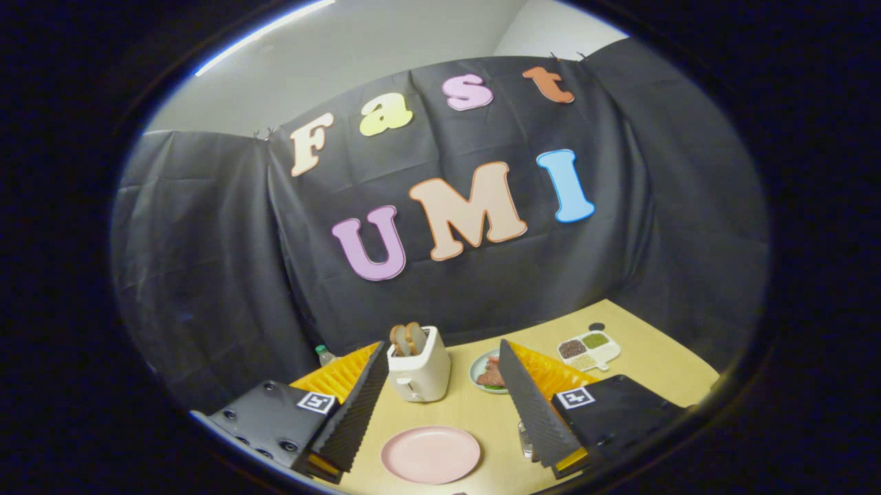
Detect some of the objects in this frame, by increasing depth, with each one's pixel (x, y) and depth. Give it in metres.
1. white divided tray: [599, 357]; 0.436 m
2. white toaster: [425, 377]; 0.450 m
3. bowl of meat: [484, 374]; 0.544 m
4. colorful letter decoration: [574, 206]; 0.707 m
5. colorful letter decoration: [387, 111]; 0.713 m
6. colorful letter decoration: [444, 207]; 0.767 m
7. colorful letter decoration: [311, 135]; 0.767 m
8. colorful letter decoration: [347, 231]; 0.821 m

